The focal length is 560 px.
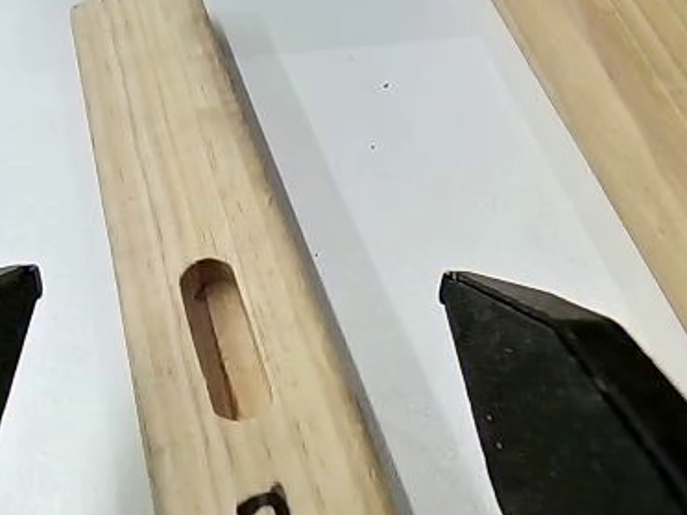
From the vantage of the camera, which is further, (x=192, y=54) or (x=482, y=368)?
(x=192, y=54)

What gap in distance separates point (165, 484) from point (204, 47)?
0.339ft

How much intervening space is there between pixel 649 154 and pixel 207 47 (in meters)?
0.105

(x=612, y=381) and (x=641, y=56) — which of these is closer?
(x=612, y=381)

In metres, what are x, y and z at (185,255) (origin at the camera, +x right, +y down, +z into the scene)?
(-0.032, 0.000, 0.108)

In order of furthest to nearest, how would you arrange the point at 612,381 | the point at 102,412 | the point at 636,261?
the point at 636,261 → the point at 102,412 → the point at 612,381

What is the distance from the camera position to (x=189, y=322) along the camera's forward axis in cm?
10.2

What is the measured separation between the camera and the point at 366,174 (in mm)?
149

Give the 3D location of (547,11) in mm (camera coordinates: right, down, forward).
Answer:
(54, -66, 159)

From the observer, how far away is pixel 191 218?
112 mm

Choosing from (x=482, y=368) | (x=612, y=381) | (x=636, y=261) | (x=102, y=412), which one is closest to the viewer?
(x=612, y=381)

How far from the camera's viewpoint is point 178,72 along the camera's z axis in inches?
5.21

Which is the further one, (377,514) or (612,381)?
(377,514)

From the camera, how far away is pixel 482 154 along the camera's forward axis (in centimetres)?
15.6

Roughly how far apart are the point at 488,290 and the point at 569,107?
95mm

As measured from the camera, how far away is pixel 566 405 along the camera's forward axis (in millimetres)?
69

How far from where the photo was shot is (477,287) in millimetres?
85

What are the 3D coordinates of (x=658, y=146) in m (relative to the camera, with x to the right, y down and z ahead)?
(0.067, -0.024, 0.133)

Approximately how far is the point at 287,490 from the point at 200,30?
113 millimetres

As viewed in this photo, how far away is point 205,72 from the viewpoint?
0.437 ft

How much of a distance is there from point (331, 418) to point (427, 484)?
0.101 ft

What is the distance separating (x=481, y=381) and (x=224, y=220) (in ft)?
0.188

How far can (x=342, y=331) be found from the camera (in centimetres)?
12.7
